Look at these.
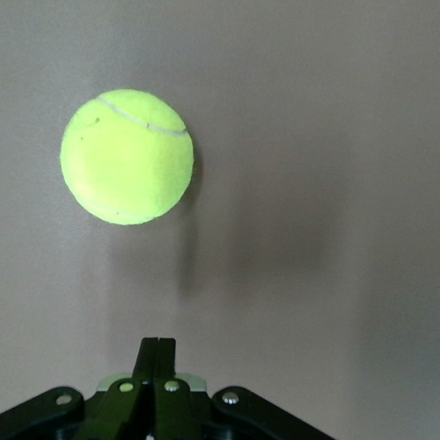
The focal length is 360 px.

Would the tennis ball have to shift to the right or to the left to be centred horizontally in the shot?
Right

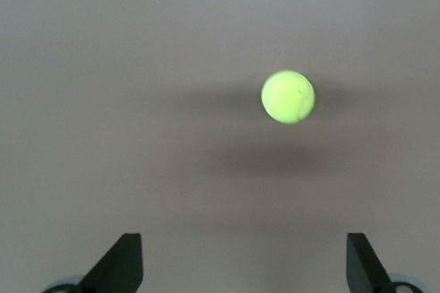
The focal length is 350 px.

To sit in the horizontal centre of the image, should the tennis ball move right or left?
Left

